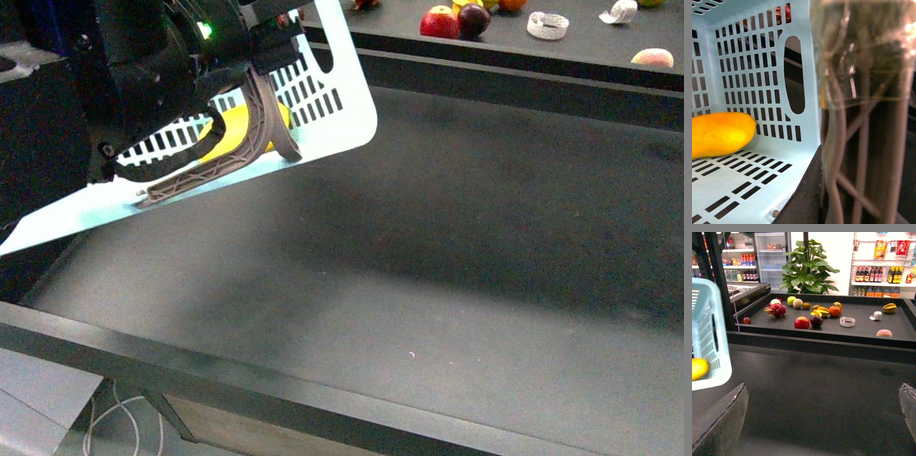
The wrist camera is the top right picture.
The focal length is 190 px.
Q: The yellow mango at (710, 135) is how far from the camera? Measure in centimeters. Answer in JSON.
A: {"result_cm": 26.6}
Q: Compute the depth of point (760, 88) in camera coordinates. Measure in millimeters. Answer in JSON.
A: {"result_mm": 303}
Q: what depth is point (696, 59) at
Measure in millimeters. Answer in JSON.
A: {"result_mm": 310}
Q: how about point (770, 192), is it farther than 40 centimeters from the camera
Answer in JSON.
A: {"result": false}
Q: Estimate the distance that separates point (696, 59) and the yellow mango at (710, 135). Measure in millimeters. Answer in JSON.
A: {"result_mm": 135}
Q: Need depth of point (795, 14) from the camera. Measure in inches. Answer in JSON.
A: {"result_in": 9.4}
